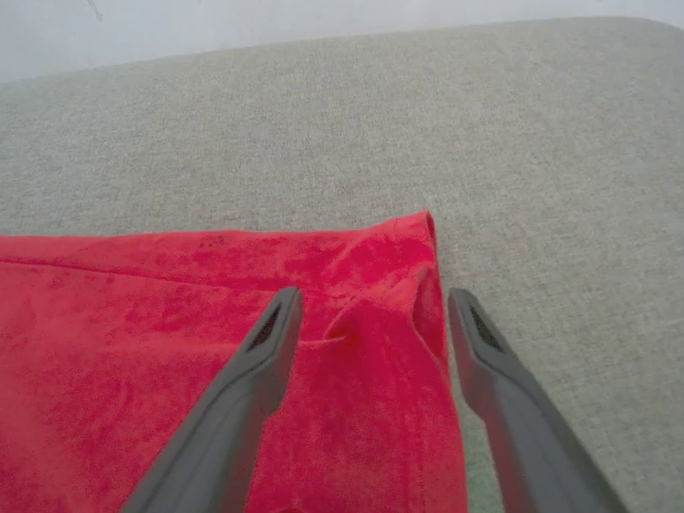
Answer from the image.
Query: How much distance lies between the pale wall seen at (347, 4) and the spot at (52, 90), point to point?
Result: Around 28.8 cm
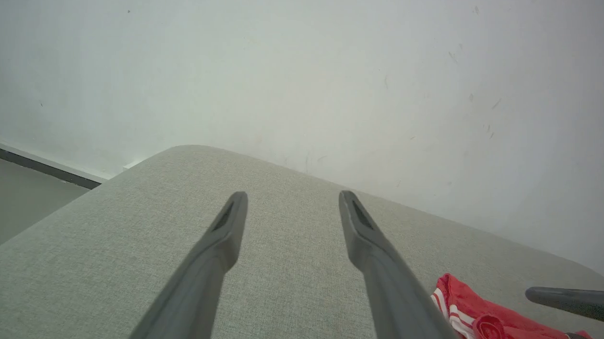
Query: How much distance lies between the garment seen at (476, 318) and the spot at (52, 159), point to point?
Result: Around 122.8 cm
